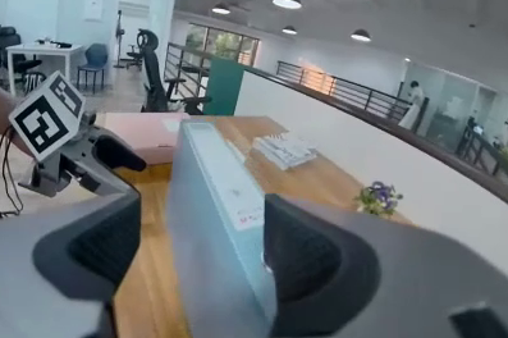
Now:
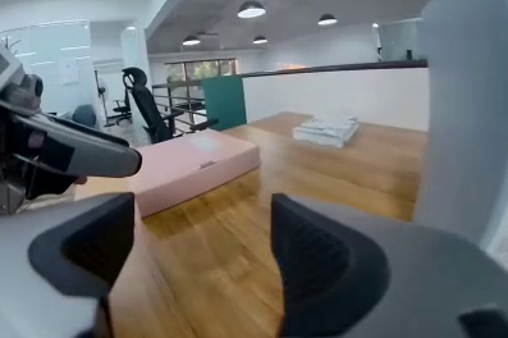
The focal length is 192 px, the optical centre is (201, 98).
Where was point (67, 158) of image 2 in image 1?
moved
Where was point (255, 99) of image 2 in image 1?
[247, 95]
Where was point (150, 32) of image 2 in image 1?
out of view
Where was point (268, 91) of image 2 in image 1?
[260, 93]
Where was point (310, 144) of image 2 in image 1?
[262, 156]
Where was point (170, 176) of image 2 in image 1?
[135, 145]
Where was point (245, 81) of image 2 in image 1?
[245, 75]
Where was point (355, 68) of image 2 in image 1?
[337, 106]
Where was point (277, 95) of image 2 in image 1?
[266, 99]
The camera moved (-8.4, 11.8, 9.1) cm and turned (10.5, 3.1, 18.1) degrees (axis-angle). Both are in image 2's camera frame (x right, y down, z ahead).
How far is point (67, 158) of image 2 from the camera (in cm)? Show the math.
In image 1: it moved, so can't triangulate
Estimated depth ≈ 12.4 cm
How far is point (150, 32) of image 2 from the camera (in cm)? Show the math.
In image 1: out of view, so can't triangulate
Estimated depth ≈ 384.9 cm
